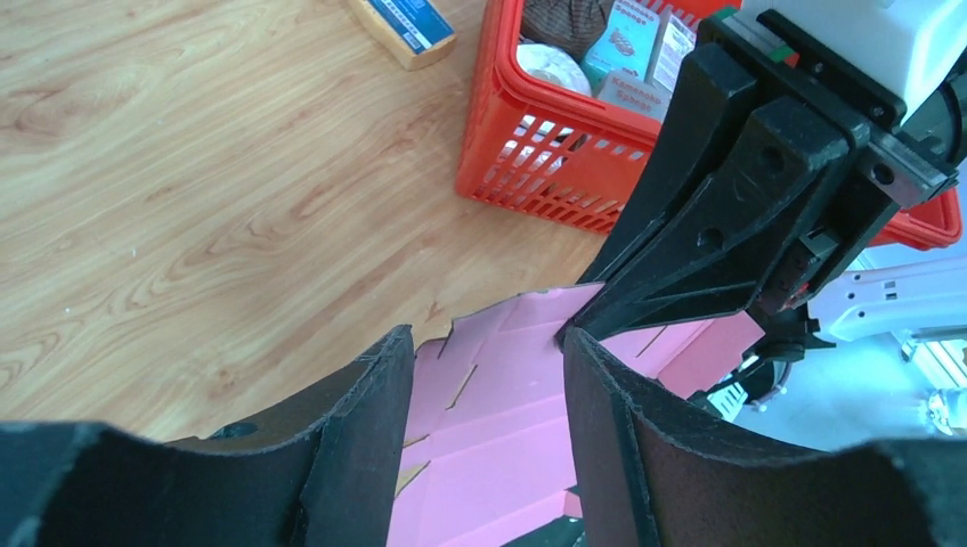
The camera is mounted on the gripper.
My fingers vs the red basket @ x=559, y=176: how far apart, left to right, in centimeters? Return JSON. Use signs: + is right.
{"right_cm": 6}

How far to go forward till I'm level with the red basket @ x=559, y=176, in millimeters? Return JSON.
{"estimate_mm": 268}

